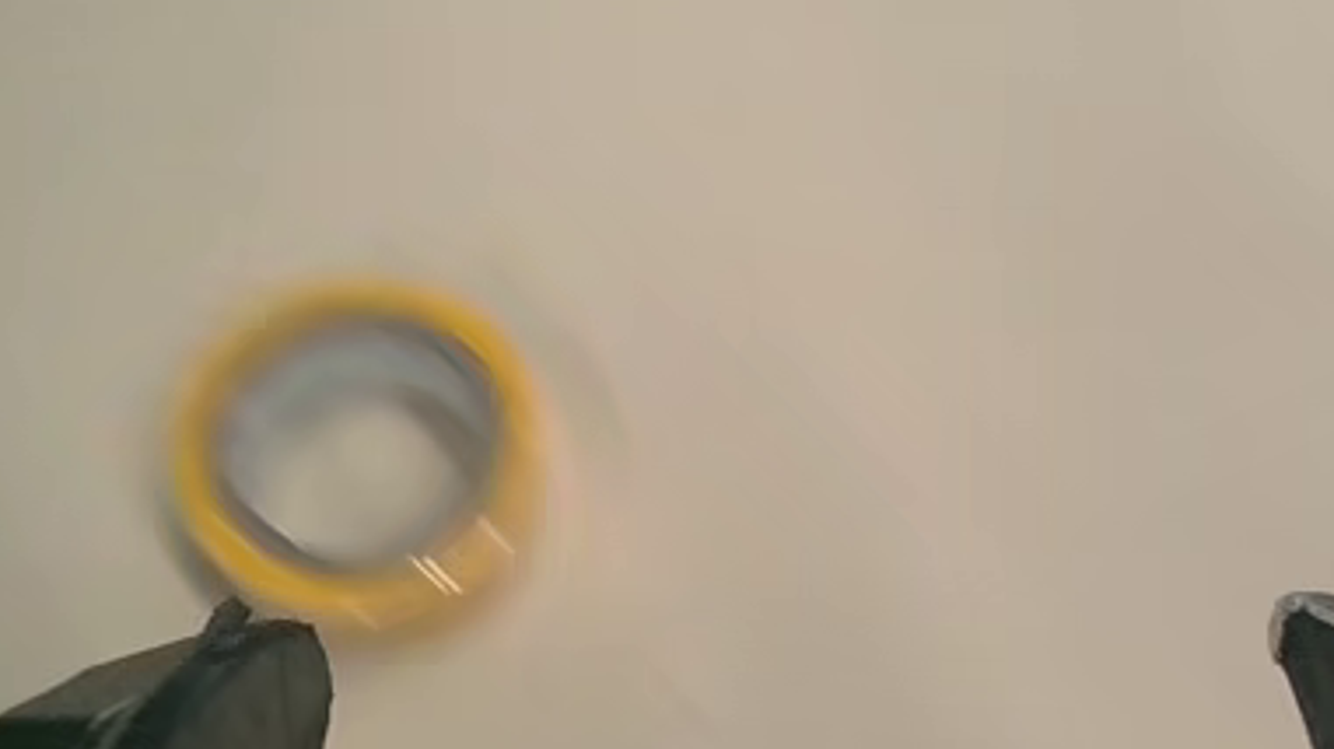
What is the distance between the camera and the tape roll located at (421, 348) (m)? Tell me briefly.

The z-distance from the camera to the tape roll located at (421, 348) is 0.187 meters.

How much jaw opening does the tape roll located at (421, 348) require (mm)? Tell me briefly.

In reality, the tape roll located at (421, 348) is 47 millimeters wide.

